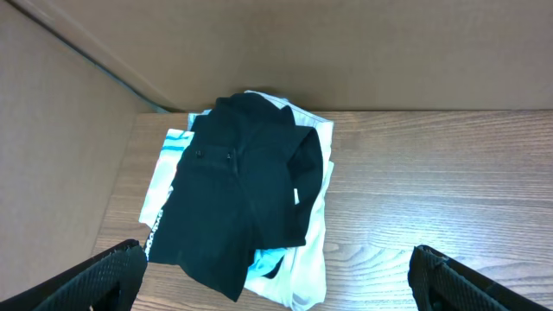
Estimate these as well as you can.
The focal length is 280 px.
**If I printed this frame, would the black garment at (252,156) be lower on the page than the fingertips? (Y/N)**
N

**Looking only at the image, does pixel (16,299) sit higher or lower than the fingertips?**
lower

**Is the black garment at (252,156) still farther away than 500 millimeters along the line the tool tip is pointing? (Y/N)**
N

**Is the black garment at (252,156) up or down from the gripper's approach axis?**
down

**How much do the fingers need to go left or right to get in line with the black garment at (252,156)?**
left 30 millimeters

